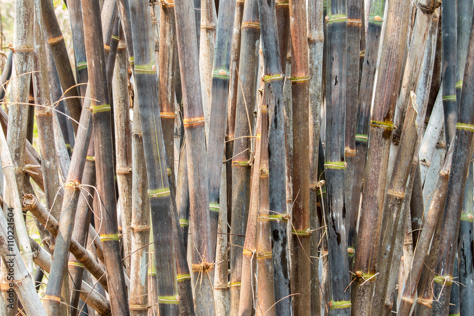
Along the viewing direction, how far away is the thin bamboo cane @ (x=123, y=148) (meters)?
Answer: 1.7 meters
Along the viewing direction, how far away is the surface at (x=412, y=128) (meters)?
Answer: 1.6 meters
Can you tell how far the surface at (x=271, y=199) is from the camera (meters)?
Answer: 1.4 meters
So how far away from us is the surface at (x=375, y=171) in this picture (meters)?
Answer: 1.6 meters
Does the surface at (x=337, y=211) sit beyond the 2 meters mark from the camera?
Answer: No
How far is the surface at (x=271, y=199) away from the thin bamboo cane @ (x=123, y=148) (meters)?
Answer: 0.5 meters
